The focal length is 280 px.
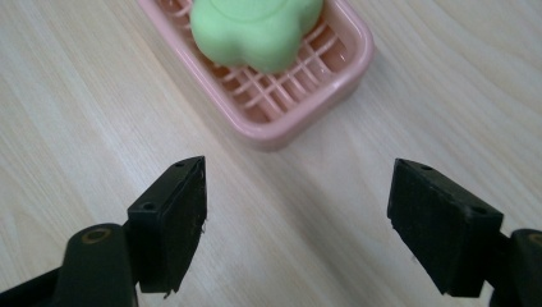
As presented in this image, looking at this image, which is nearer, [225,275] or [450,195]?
[450,195]

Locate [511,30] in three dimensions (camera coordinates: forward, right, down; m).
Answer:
(0.166, 0.145, -0.074)

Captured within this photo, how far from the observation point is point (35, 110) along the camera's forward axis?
17.7 cm

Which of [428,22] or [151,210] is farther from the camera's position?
[428,22]

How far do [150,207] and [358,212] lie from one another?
126 millimetres

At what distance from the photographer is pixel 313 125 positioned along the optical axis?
0.545 feet

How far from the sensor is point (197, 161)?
88mm

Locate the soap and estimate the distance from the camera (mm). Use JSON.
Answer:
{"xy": [256, 30], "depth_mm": 120}

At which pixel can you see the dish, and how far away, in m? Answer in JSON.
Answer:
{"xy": [348, 63], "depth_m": 0.141}

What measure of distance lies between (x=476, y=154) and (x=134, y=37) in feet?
0.72

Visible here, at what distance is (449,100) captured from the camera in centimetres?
16.4

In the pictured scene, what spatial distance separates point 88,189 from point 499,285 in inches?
7.69

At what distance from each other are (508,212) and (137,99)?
0.23m

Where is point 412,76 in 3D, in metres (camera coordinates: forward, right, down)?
(0.167, 0.085, -0.046)

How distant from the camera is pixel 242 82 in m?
0.15

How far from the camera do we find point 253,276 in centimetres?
16.0

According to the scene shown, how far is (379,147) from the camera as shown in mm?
163

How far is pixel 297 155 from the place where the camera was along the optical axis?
165mm
